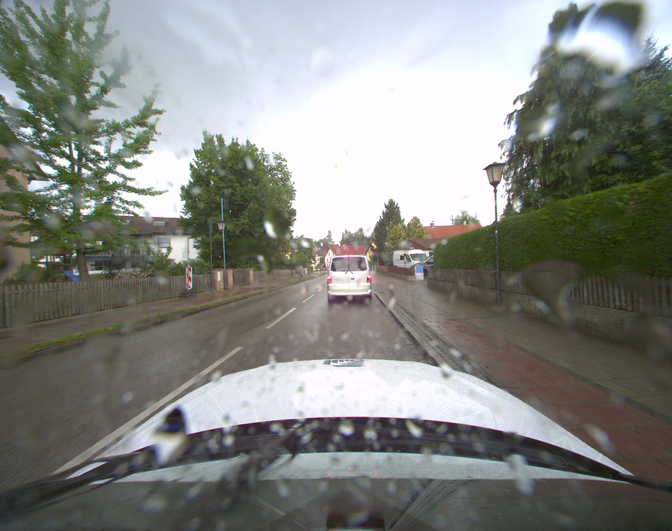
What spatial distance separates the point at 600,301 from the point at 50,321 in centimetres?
1281

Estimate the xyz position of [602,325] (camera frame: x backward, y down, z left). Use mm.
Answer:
(-4403, 1060, -4588)

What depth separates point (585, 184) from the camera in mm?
7006

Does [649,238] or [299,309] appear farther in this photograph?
[299,309]

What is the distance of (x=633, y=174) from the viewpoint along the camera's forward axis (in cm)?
645

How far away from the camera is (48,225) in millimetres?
7537

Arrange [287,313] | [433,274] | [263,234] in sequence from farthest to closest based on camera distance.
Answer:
[263,234] → [433,274] → [287,313]

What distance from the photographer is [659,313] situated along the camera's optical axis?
363 cm

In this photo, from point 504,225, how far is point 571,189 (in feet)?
8.11

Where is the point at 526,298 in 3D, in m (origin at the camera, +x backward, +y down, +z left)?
(-6.32, 0.85, -4.68)

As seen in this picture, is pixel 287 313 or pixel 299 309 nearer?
pixel 287 313

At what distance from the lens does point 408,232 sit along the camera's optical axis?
35.4 m

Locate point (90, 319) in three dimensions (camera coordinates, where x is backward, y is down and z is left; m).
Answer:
(-7.23, 1.58, 7.20)

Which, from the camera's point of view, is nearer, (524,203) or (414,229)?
(524,203)

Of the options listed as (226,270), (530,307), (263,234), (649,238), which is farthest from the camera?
(263,234)

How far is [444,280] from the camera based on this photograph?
12.1 metres

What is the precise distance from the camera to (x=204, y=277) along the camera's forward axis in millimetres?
14397

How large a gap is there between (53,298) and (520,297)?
12616 millimetres

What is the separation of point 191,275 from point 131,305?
125 inches

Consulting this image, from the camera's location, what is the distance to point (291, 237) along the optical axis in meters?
32.7

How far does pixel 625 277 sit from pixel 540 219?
2.09 meters

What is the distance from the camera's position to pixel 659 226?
3.55 meters

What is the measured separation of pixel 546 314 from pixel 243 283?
1898cm
